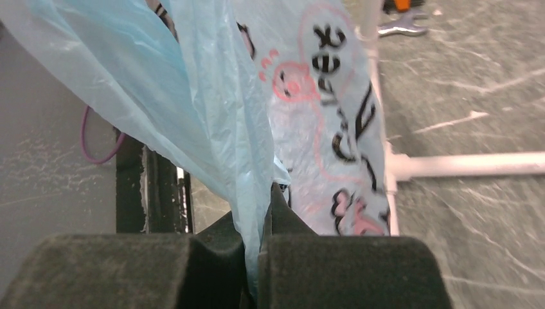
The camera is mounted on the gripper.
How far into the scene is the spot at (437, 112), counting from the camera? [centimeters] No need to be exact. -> 38 cm
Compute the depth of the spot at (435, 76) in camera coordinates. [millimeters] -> 400 mm
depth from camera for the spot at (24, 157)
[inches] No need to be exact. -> 20 in
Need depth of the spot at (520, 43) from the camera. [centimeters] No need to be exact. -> 39 cm
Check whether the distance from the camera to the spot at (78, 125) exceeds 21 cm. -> yes
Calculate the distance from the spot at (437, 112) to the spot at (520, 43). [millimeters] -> 156 mm
